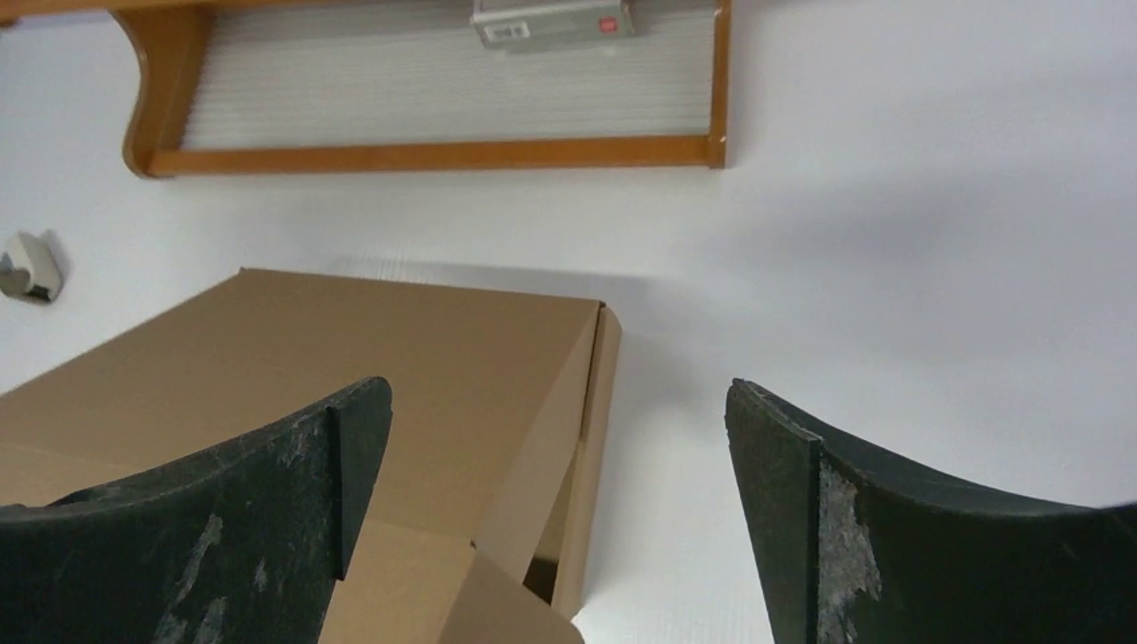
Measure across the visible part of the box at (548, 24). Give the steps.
Physical size ≈ 11.7 cm
Edges: (473, 24), (632, 24)
Apparent size = 632 − 473 = 159 px
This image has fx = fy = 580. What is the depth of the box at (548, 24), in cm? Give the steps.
Depth = focal length × physical size / apparent size = 580 × 11.7 / 159 = 42.7 cm
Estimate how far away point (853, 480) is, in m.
0.08
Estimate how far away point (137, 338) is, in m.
0.32
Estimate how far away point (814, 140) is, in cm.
40.1
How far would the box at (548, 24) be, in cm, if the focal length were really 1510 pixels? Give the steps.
Depth = focal length × physical size / apparent size = 1510 × 11.7 / 159 = 111.1 cm
